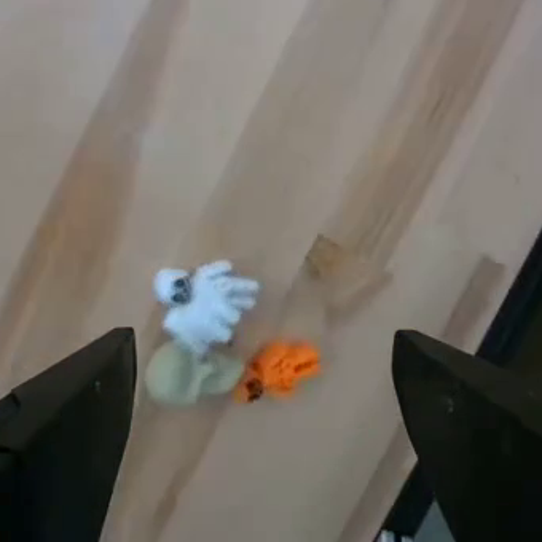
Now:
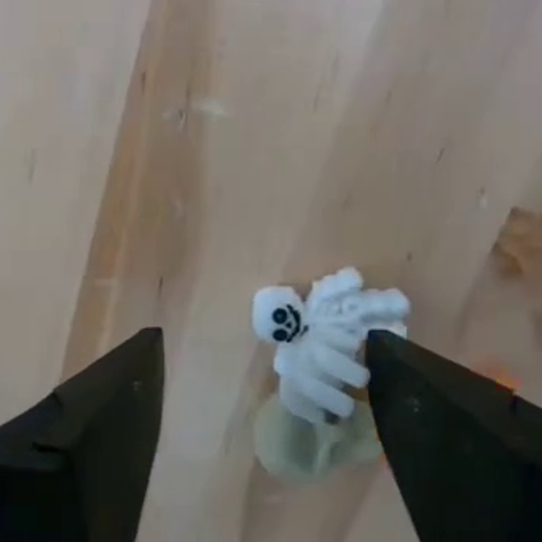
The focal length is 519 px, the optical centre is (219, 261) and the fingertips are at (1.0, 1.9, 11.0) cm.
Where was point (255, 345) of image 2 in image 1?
[151, 309]
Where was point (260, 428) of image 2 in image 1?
[152, 368]
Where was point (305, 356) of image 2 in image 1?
[190, 314]
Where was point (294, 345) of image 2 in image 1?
[184, 306]
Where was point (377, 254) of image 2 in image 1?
[237, 252]
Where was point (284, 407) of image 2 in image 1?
[173, 350]
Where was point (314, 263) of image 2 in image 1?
[198, 255]
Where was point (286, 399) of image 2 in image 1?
[175, 344]
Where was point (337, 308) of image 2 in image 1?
[213, 285]
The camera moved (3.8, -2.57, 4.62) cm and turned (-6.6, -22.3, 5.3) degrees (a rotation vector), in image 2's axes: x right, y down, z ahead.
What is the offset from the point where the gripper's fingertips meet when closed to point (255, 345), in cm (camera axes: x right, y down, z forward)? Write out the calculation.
Match in image 1: (151, 309)
Lens distortion: small
Without the rotation = (151, 309) rotated by (6.6, 22.3, -5.3) degrees = (358, 245)
Disparity in x = 358 - 255 = 103 px
Pixels from centre = 358 - 219 = 139 px
Depth = (focal length * move right - pixels from centre * move ahead) / disparity = (519 * 3.8 - 139 * 4.62) / 103 = (1972.2 - 642.18) / 103 = 1330.02 / 103 = 12.9 cm
Right of the camera = (x - centre x) * depth / focal length = (255 - 219) * 12.9 / 519 = 0.9 cm
Down from the camera = (y - centre y) * depth / focal length = (345 - 261) * 12.9 / 519 = 2.1 cm
Offset = (right, down, depth) - fingertips = (0.9, 2.1, 12.9) - (1.0, 1.9, 11.0) = (-0.1, 0.2, 1.9) cm
Between the fingers? no
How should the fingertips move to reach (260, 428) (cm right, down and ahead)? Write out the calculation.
Match in image 1: (152, 368)
Lens distortion: small
Without the rotation = (152, 368) rotated by (6.6, 22.3, -5.3) degrees = (365, 305)
Disparity in y = 305 - 428 = -123 px
Pixels from centre = 305 - 261 = 44 px
Depth = (focal length * move down - pixels from centre * move ahead) / disparity = (519 * (-2.57) - 44 * 4.62) / (-123) = (-1333.83 - 203.28) / (-123) = -1537.11 / (-123) = 12.5 cm
Right of the camera = (x - centre x) * depth / focal length = (260 - 219) * 12.5 / 519 = 1.0 cm
Down from the camera = (y - centre y) * depth / focal length = (428 - 261) * 12.5 / 519 = 4.0 cm
Offset = (right, down, depth) - fingertips = (1.0, 4.0, 12.5) - (1.0, 1.9, 11.0) = (0.0, 2.1, 1.5) cm
Between the fingers? no
